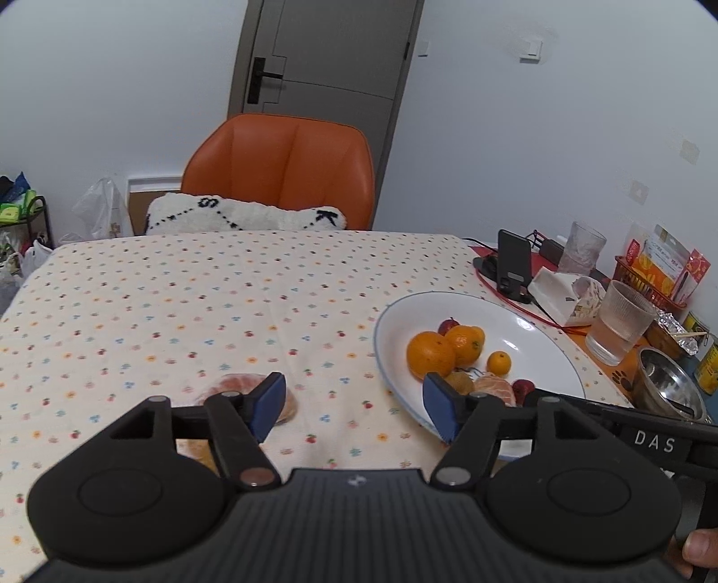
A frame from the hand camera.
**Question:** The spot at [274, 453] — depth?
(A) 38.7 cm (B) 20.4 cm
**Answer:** (B)

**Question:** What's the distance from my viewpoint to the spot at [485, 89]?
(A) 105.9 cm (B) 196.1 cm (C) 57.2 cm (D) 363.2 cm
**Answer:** (A)

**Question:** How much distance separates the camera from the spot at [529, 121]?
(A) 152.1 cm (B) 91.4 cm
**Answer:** (B)

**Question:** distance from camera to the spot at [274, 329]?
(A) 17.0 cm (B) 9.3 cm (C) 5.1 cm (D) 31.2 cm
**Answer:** (D)

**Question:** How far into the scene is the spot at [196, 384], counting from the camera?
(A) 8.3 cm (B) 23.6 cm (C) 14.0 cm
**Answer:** (B)

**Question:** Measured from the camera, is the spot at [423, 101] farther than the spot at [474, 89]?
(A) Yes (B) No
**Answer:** (A)

